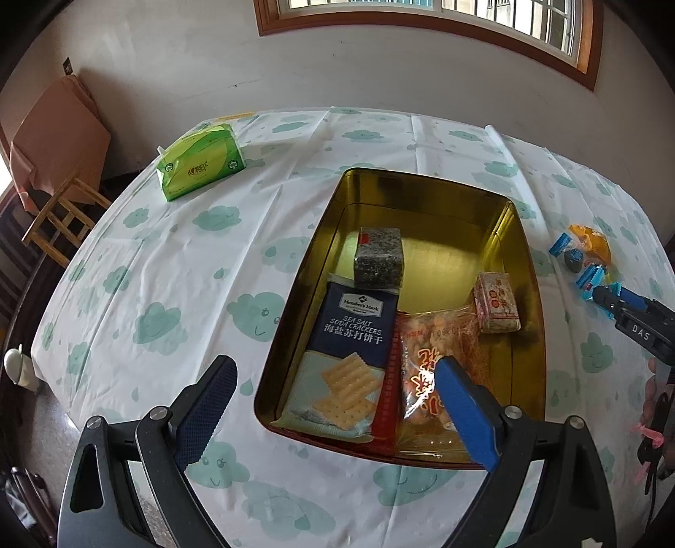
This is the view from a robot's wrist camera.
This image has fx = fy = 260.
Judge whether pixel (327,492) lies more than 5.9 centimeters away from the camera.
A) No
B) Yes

B) Yes

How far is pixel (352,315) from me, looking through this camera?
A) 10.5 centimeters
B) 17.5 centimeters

B) 17.5 centimeters

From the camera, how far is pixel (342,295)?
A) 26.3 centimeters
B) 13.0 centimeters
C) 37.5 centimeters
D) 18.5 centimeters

D) 18.5 centimeters

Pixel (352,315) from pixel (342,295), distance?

1.8 centimeters

